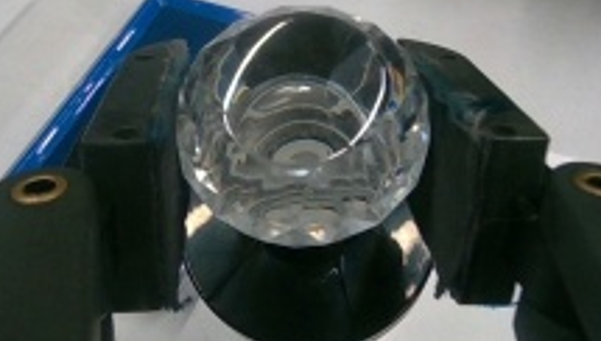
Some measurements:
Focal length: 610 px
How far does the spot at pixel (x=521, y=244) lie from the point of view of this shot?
8.6 cm

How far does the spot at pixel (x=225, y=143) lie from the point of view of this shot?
8.8 cm

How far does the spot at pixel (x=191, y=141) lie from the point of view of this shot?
9.0 cm

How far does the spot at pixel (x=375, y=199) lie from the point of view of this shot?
8.8 cm

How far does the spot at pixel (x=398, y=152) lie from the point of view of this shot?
8.9 cm

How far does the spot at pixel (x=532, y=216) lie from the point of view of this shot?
8.3 cm

